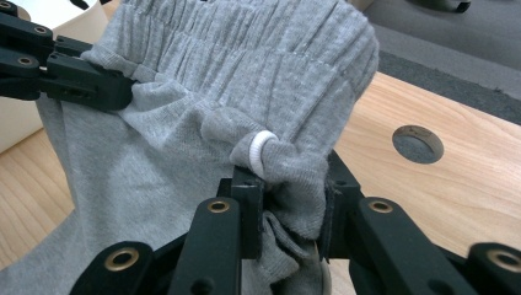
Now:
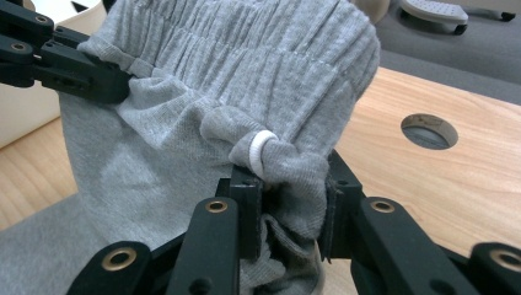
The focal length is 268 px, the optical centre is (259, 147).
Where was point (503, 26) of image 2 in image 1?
[506, 4]
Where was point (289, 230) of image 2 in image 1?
moved
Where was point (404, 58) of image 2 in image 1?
[404, 37]
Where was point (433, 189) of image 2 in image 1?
[415, 204]
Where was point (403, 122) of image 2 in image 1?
[395, 133]
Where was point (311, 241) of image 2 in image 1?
moved
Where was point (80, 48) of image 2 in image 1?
moved
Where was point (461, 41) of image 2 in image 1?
[462, 19]
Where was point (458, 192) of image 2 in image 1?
[438, 207]
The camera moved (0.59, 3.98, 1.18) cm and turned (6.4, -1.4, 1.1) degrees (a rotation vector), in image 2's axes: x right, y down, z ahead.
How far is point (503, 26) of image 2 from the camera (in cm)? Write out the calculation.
In image 1: (506, 4)
Lens distortion: small
Corrected for the turn = (506, 4) rotated by (-6.4, 1.4, -1.1) degrees = (502, 33)
Shift in y = 33 - 26 = 7 px, too small to triangulate
Estimated depth ~ 152.3 cm
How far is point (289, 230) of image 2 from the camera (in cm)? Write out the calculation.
In image 1: it moved, so can't triangulate
Estimated depth ~ 8.6 cm
